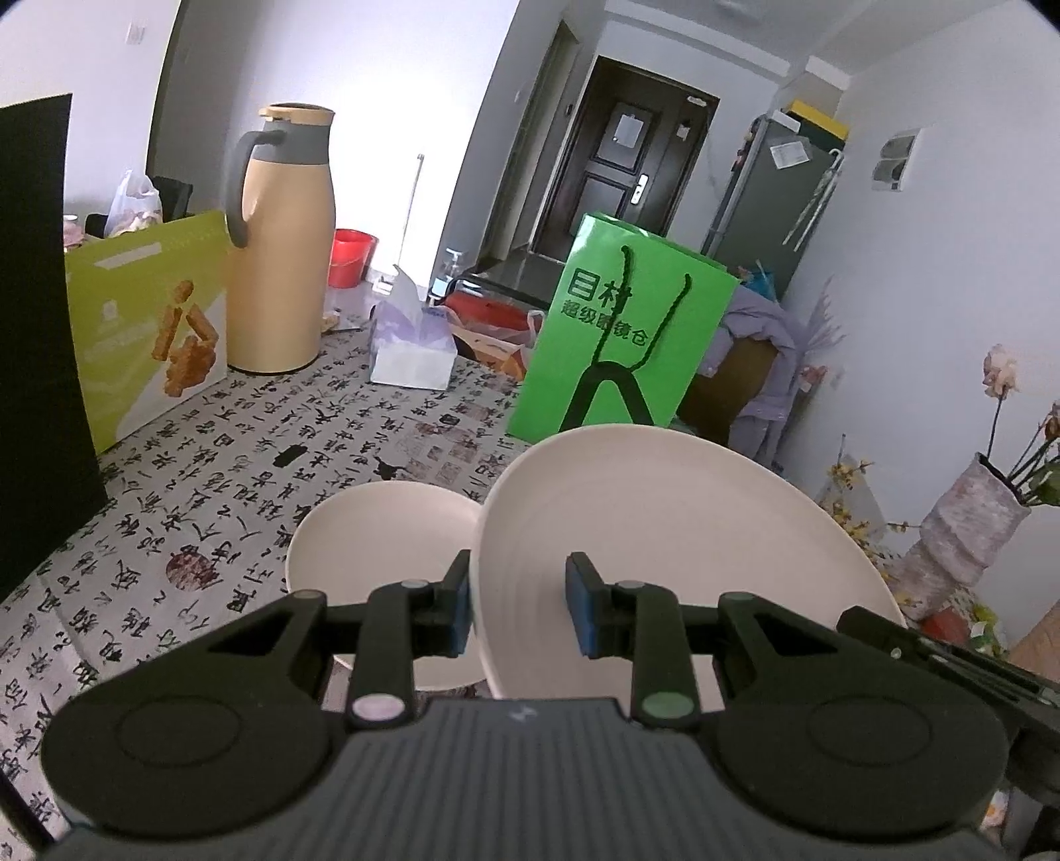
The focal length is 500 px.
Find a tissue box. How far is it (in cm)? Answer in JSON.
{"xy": [414, 348], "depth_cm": 60.0}
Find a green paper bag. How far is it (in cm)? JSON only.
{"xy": [638, 306], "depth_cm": 50.9}
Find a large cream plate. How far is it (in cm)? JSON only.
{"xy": [671, 509], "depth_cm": 22.0}
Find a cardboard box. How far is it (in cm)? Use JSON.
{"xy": [145, 294], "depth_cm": 35.2}
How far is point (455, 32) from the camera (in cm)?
205.6
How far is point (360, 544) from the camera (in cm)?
40.3
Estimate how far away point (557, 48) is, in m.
3.03
